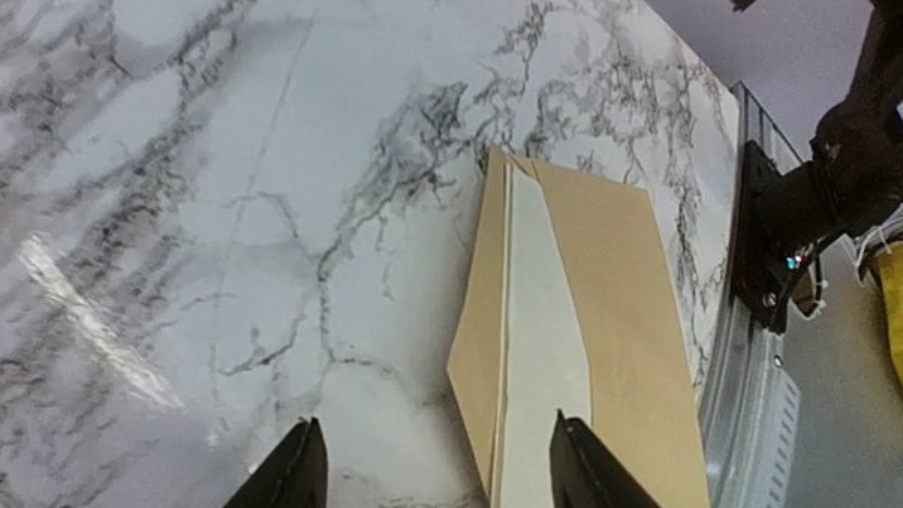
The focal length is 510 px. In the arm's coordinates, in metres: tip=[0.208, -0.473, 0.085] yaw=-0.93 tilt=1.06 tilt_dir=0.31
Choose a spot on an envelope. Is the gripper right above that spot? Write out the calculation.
Envelope: pixel (602, 221)
Spot straight below the gripper: (326, 447)
Error right in the picture ≈ 0.142 m
Error up in the picture ≈ 0.115 m
Picture right, in the arm's axes = (cos(yaw), sin(yaw)) = (cos(-0.93), sin(-0.93)) = (0.598, -0.802)
Picture up, in the arm's axes = (-sin(yaw), cos(yaw)) = (0.802, 0.598)
Move = error right × picture right + error up × picture up = 0.142 × (0.598, -0.802) + 0.115 × (0.802, 0.598) = (0.177, -0.045) m
Target = tip + move = (0.208, -0.473) + (0.177, -0.045) = (0.385, -0.518) m
Distance to move = √(0.177² + (-0.045)²) = 0.183 m
Lined up (within 0.02 m)? 0.183 ≥ 0.02, so no
